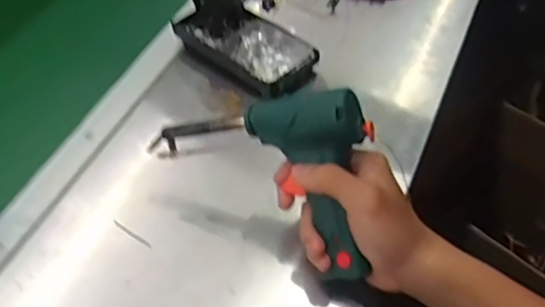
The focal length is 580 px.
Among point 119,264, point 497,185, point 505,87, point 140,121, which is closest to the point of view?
point 119,264

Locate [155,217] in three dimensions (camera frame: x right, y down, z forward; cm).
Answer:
(-11.0, 6.0, 53.7)

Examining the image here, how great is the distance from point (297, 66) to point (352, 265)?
0.251m

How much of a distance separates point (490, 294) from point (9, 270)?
39.6cm

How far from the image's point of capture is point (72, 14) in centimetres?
95.5

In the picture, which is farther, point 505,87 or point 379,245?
point 505,87

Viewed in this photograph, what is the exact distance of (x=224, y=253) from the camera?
20.09 inches

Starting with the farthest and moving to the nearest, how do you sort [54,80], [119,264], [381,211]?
[54,80]
[119,264]
[381,211]

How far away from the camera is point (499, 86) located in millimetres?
1308

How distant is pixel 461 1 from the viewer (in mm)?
723

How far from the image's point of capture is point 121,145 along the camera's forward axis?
593 mm

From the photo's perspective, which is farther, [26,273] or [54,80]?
[54,80]

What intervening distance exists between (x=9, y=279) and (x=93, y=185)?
0.375 feet

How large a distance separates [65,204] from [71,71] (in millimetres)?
528

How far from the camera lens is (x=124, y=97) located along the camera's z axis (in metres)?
0.629

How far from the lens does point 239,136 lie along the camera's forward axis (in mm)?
471

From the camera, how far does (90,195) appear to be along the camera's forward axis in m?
0.550

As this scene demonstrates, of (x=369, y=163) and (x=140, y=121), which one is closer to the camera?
(x=369, y=163)

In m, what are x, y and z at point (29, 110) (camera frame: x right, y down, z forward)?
(-0.433, -0.077, 1.026)

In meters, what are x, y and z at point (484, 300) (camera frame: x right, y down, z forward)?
(0.152, 0.106, 0.413)

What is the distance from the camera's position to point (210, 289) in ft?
1.526

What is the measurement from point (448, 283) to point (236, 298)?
0.163m

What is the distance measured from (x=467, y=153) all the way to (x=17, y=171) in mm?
822
